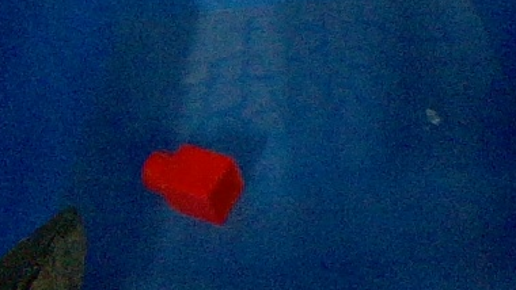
Q1. Where's the small red plastic block relative to the claw, left or right?
A1. left

Q2. Would moving the gripper 8 centimeters in its pointing direction leave it still before the small red plastic block? True or false?
A2. true

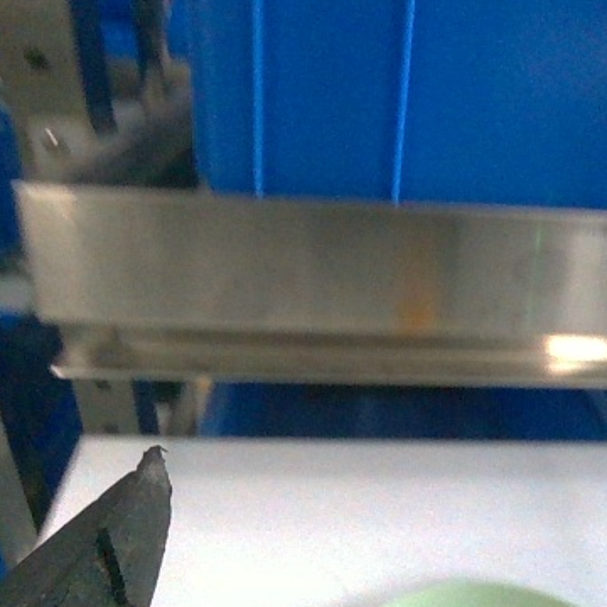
Q3. Where's the large blue bin seen at (537, 59) relative to the claw, left or right?
A3. right

Q4. Would moving the gripper 52 centimeters in its pointing direction leave it still before the large blue bin seen at (537, 59)? True or false?
A4. false

